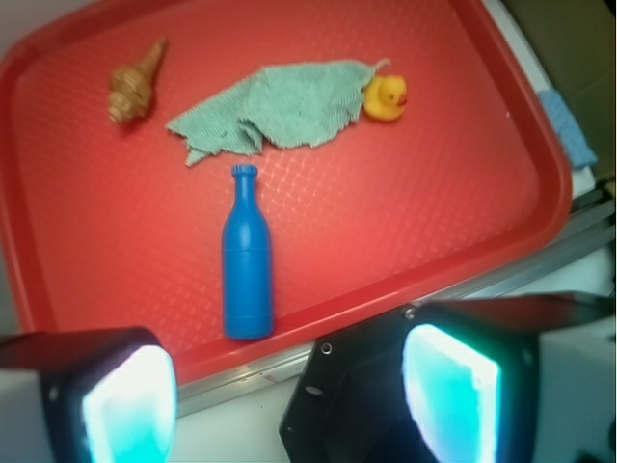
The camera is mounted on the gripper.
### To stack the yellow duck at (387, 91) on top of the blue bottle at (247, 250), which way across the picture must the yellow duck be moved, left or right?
left

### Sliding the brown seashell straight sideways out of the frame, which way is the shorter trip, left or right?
left

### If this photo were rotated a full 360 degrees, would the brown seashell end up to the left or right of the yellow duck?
left

